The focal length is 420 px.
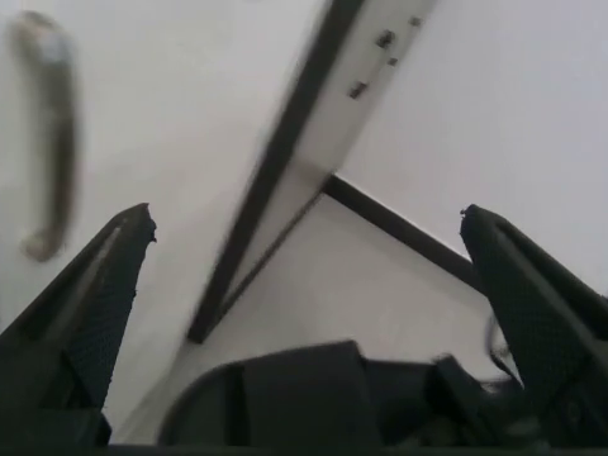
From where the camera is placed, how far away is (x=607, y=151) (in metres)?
0.930

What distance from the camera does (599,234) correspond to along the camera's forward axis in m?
1.031

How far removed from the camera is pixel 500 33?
881 mm

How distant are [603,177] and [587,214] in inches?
3.95

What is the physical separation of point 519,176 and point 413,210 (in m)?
0.267

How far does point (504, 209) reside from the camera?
3.549 feet

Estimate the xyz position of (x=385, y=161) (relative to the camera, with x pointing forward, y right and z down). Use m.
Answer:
(1.109, 0.213, -0.176)

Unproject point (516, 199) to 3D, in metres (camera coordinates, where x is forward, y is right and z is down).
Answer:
(1.061, 0.528, -0.071)

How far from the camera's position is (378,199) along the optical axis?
117.0cm

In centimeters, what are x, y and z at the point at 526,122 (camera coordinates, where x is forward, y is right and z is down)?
(96.1, 50.1, -23.9)

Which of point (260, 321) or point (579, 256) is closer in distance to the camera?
point (260, 321)

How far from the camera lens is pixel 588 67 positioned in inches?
34.10

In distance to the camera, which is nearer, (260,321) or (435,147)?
(260,321)

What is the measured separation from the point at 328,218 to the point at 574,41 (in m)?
0.668

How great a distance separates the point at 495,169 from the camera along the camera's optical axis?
1.037 metres

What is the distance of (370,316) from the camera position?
3.257 feet

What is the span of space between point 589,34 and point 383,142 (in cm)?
45.9

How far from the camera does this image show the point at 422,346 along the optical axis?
1.012 meters

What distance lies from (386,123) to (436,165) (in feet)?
0.551

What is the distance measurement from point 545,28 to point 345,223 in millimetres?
635
